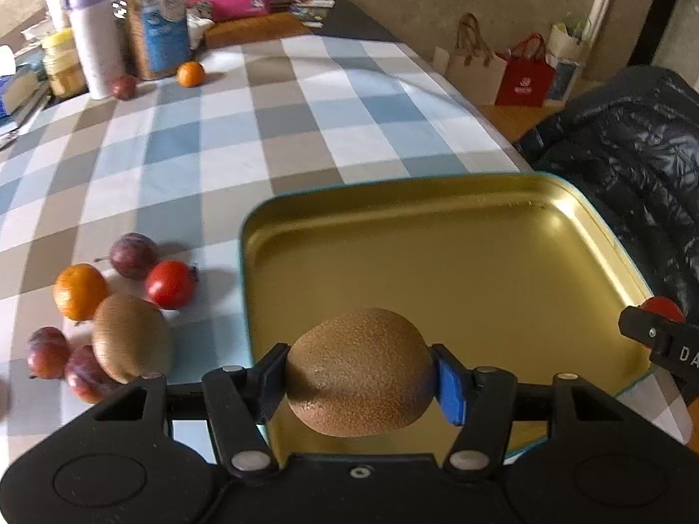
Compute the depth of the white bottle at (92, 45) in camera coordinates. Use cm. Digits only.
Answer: 34.4
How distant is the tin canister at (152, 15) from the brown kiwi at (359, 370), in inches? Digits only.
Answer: 20.6
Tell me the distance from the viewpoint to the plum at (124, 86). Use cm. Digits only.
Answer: 38.8
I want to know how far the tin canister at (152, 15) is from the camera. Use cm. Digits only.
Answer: 35.5
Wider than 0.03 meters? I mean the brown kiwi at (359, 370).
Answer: yep
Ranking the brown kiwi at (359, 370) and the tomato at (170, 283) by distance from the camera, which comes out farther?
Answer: tomato
